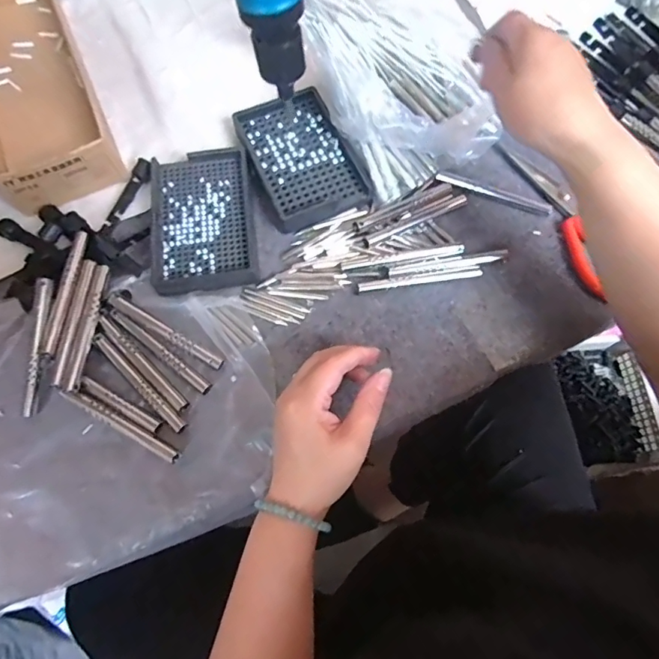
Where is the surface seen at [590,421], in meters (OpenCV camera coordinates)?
(0.515, 0.181, 0.912)

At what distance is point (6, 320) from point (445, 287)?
15.01 inches

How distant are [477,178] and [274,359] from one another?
10.39 inches

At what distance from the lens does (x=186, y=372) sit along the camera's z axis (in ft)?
1.251

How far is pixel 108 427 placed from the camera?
0.370m

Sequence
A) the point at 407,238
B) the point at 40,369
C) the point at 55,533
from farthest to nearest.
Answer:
1. the point at 407,238
2. the point at 40,369
3. the point at 55,533

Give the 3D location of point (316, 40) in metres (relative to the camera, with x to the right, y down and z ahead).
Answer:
(-0.012, -0.266, 0.426)

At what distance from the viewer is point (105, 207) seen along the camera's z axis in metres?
0.439

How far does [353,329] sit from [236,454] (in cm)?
14.0

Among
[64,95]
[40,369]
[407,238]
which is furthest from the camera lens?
[64,95]

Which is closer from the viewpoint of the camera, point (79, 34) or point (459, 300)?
point (459, 300)

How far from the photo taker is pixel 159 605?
21.75 inches

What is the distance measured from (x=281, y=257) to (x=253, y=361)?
0.103 metres

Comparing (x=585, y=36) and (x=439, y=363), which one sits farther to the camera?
(x=585, y=36)

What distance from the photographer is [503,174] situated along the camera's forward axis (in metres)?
0.457

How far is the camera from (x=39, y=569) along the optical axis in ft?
1.077

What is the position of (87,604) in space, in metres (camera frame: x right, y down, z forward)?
(-0.266, 0.303, 0.508)

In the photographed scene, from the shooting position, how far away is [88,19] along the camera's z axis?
536mm

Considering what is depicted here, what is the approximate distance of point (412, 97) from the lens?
455 mm

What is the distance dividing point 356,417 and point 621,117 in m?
0.429

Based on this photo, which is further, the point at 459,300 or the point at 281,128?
the point at 281,128

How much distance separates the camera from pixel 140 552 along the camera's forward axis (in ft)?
1.116
